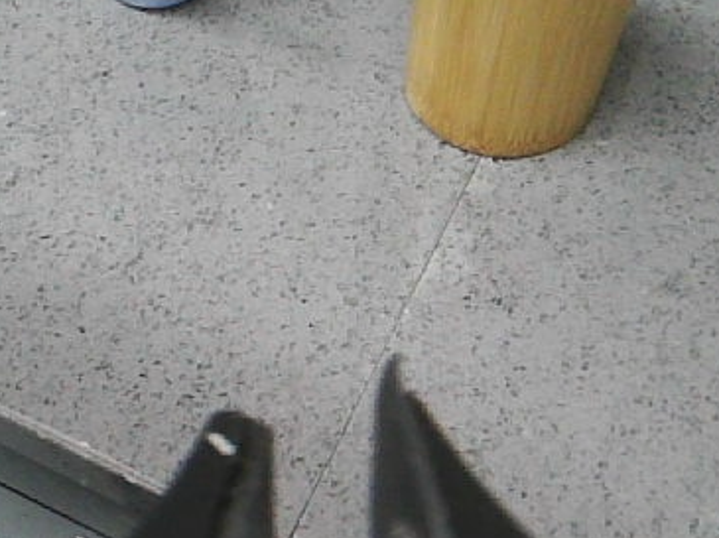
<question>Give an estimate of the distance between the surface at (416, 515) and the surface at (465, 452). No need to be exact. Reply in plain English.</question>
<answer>The surface at (416, 515) and the surface at (465, 452) sit about 25 cm from each other.</answer>
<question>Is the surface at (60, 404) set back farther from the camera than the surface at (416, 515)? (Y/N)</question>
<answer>Y.</answer>
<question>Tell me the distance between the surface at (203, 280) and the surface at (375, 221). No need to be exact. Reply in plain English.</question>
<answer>In the real scene, the surface at (203, 280) and the surface at (375, 221) are separated by 7 cm, point to point.</answer>
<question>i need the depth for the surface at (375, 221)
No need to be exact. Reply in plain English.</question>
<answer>The surface at (375, 221) appears at a camera distance of 38 cm.</answer>
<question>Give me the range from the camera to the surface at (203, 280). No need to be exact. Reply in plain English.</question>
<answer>The camera's distance to the surface at (203, 280) comes out to 36 cm.</answer>
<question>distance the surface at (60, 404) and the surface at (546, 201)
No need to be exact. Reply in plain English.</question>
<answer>A string stretched from the surface at (60, 404) to the surface at (546, 201) would measure 20 cm.</answer>
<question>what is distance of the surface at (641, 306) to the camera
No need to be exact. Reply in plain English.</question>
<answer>The distance between the lens and the surface at (641, 306) is 36 cm.</answer>
